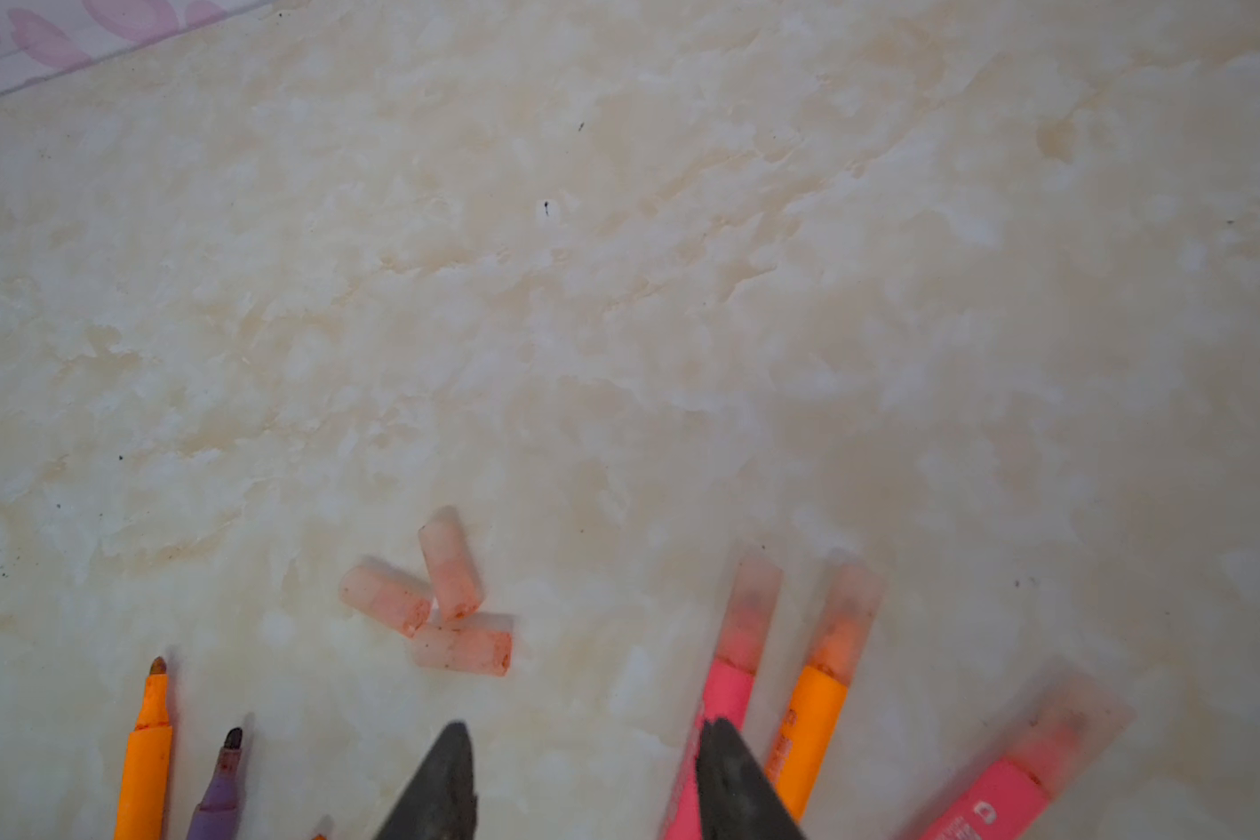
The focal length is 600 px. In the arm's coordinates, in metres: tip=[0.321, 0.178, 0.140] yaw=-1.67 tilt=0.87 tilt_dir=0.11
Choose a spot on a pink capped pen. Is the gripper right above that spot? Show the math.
Pink capped pen: pixel (726, 692)
Where the gripper would land: (666, 707)
Gap right in the image ≈ 0.022 m
Gap up in the image ≈ 0.005 m
Image right, in the arm's axes = (cos(yaw), sin(yaw)) = (cos(-1.67), sin(-1.67)) = (-0.099, -0.995)
Image up, in the arm's axes = (-sin(yaw), cos(yaw)) = (0.995, -0.099)
Move = gap right × image right + gap up × image up = 0.022 × (-0.099, -0.995) + 0.005 × (0.995, -0.099) = (0.003, -0.022) m
New position = tip + move = (0.321, 0.178) + (0.003, -0.022) = (0.324, 0.156) m
Length of the move = √(0.003² + (-0.022)²) = 0.022 m
Lined up (within 0.02 m)? 0.022 ≥ 0.02, so no
